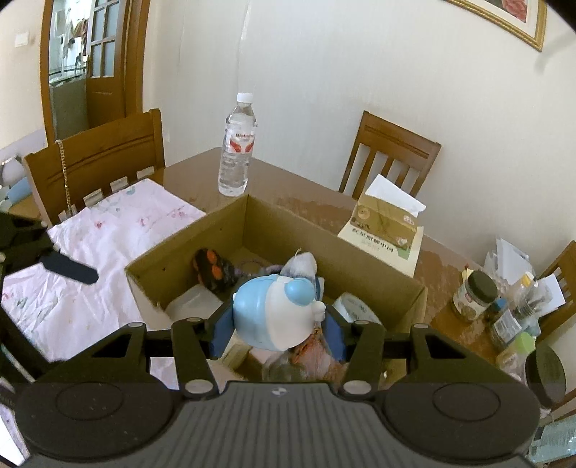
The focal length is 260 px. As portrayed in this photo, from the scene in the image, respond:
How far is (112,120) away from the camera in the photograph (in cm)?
177.1

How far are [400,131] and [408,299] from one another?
98.7cm

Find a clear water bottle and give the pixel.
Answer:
(238,148)

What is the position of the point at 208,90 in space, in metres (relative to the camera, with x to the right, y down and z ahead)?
(-0.445, -0.991, 1.446)

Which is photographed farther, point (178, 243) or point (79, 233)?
point (79, 233)

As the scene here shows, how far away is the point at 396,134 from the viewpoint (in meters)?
1.043

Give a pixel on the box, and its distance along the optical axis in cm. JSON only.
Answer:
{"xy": [173, 259], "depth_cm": 30.9}

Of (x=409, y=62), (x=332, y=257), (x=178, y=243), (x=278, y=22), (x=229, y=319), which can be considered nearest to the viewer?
(x=229, y=319)

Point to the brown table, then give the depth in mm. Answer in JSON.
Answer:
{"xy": [305, 205], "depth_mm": 602}

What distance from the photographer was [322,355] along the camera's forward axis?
0.292m

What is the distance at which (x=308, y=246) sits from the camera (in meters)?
0.377

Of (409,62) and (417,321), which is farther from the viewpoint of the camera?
(409,62)

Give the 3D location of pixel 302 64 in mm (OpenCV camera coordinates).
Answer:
(114, -902, 1106)

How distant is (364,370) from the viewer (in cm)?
6.1

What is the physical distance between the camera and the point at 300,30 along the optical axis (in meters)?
0.993

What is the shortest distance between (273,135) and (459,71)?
1.037 m

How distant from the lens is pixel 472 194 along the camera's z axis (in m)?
1.002

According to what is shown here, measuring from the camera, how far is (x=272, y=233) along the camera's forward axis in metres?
0.402

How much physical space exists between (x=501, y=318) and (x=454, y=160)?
0.892 m

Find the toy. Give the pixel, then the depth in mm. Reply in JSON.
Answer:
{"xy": [277, 313], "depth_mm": 131}

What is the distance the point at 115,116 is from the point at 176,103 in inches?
25.08
